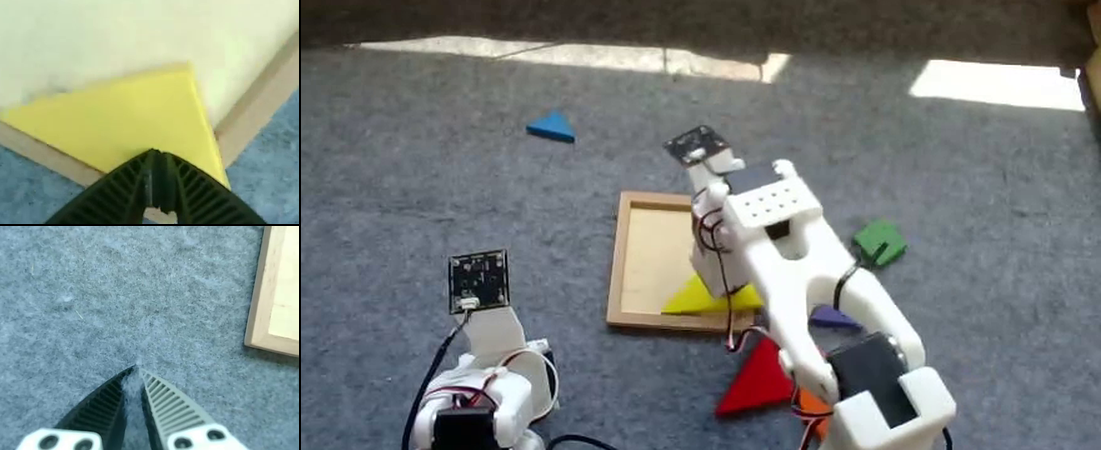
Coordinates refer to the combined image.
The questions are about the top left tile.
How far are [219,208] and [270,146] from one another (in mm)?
46

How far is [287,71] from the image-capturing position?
0.350 ft

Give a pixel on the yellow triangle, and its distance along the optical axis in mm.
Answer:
[111,117], 123 mm

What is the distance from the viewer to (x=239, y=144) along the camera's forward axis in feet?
0.400

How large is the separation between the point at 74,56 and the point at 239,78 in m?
0.055

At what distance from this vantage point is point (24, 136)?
0.424 ft

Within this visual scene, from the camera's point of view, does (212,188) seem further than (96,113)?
No

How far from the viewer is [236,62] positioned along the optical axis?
0.374 ft

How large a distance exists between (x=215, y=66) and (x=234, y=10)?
0.062 ft

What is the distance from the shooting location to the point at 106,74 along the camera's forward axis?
0.121 meters

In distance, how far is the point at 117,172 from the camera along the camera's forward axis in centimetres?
10.8

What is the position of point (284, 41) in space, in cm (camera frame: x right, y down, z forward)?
(4.2, -2.2, 10.9)

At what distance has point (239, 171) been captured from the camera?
5.41 inches

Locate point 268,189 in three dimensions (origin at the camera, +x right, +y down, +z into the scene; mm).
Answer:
(47, 31, 140)

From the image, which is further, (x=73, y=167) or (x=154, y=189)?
(x=73, y=167)

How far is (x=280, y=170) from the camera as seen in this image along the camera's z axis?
0.443ft

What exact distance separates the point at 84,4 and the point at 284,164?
92 millimetres
